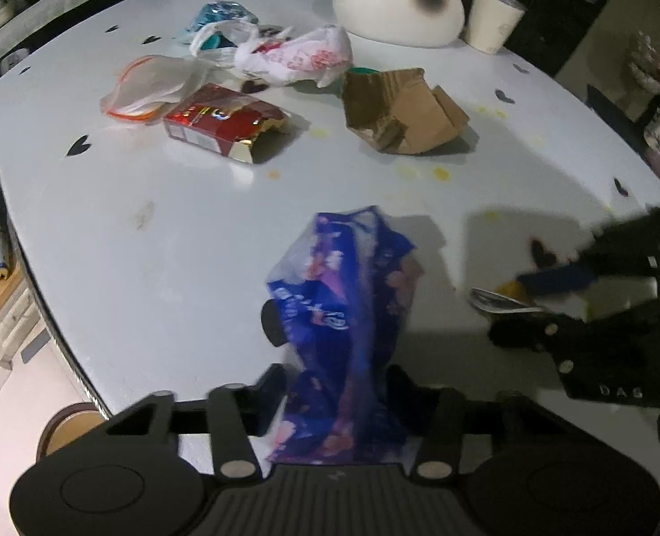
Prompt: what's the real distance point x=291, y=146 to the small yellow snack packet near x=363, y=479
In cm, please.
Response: I can't see the small yellow snack packet here.

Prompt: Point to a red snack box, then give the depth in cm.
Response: x=223, y=124, 18.9 cm

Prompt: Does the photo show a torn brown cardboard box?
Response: Yes.

